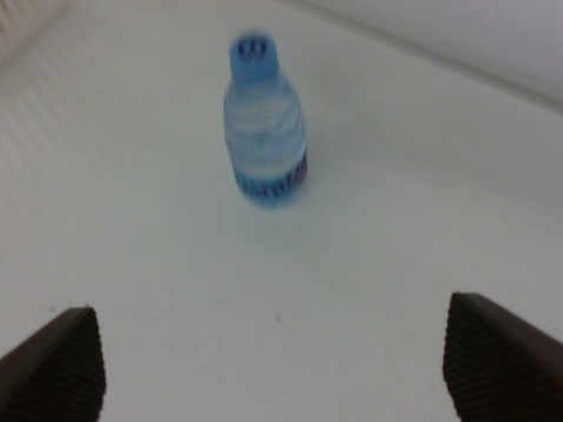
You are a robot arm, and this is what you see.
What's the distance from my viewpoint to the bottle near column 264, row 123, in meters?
0.392 meters

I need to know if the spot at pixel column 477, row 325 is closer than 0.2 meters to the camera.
yes

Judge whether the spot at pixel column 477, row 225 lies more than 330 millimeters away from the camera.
yes

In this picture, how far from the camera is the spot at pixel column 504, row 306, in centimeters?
43.1 centimeters

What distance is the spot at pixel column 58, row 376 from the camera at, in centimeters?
9.5 centimeters

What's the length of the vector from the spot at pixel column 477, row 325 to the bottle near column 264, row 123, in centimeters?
30.4 centimeters

